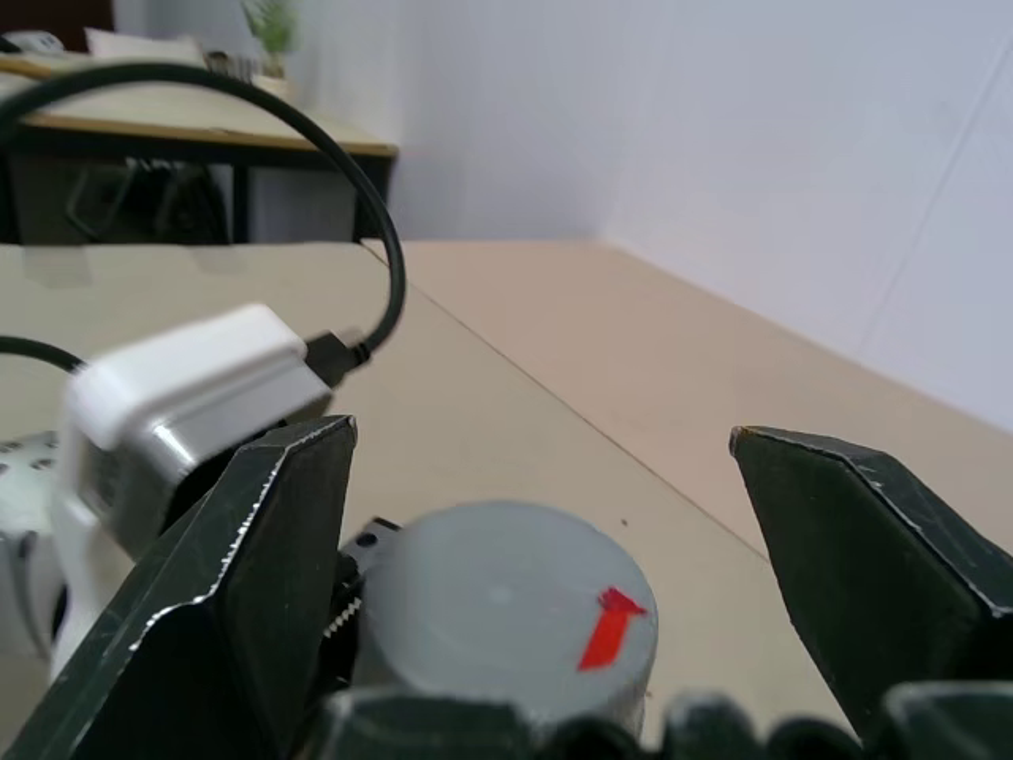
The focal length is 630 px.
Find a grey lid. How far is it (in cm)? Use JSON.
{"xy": [483, 608], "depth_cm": 9.5}
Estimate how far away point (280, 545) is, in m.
0.070
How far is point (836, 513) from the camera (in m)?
0.076
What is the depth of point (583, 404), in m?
0.460
